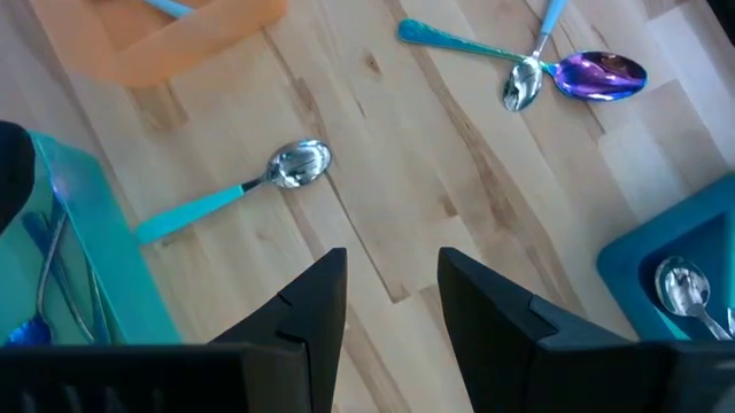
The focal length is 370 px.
- What's the depth to the point at <420, 211> in centimetres?
= 33.1
- What's the depth to the teal handle near <193, 215> in centimetres?
= 33.5
- What's the depth to the silver spoon near <683, 288> in centimetres?
= 29.3
